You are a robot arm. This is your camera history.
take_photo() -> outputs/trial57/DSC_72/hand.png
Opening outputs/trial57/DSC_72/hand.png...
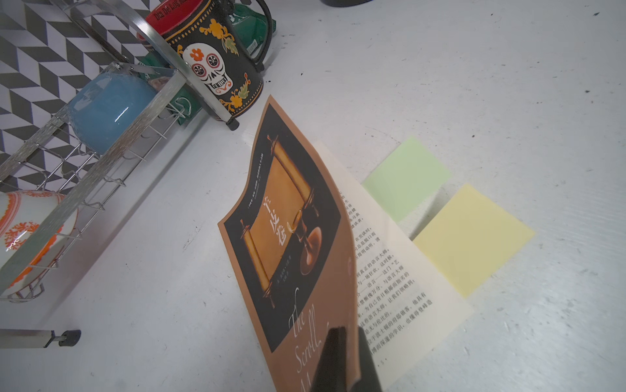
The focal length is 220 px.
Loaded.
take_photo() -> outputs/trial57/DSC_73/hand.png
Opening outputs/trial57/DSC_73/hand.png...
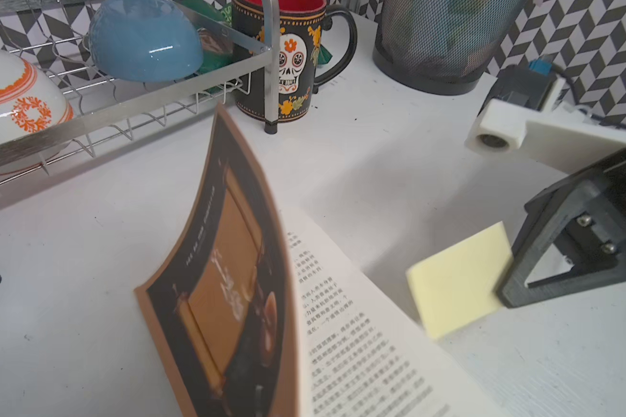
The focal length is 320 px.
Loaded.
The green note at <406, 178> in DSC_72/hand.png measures 6.5 cm across.
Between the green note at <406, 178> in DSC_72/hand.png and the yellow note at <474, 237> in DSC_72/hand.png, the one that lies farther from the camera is the green note.
